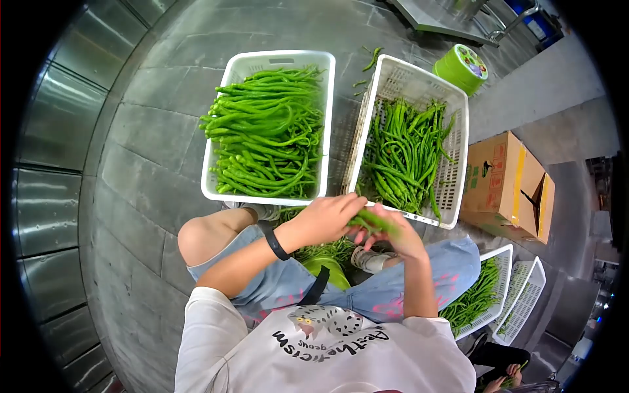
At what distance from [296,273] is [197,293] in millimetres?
264

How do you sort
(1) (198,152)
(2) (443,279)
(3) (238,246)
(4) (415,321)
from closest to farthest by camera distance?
(4) (415,321)
(3) (238,246)
(2) (443,279)
(1) (198,152)

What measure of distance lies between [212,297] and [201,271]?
4.11 inches

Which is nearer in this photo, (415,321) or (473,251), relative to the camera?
(415,321)

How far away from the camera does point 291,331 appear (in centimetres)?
26.5

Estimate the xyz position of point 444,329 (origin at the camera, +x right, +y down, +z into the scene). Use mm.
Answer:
(238, 243, 268)

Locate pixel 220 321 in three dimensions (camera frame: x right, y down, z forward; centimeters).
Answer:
(-15.2, 18.5, 24.2)

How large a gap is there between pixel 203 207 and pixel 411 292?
881 millimetres

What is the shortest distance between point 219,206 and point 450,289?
3.044 ft

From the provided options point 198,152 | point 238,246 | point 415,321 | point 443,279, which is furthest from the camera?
point 198,152

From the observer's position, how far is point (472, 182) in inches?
24.05

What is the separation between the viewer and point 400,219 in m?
0.303

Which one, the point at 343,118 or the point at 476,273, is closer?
the point at 476,273

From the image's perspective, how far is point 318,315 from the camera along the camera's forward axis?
1.094ft

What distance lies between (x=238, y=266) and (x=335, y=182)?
0.577 m

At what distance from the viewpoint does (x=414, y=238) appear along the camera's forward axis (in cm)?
29.8

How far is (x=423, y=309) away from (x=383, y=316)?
13.6 cm

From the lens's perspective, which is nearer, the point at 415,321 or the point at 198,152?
the point at 415,321

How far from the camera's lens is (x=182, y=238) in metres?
0.345

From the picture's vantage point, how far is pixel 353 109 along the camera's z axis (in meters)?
0.833

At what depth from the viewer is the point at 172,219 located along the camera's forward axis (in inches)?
33.30

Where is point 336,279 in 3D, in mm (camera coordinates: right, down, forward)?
(58, 261, 643)

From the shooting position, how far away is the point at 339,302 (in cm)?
45.3
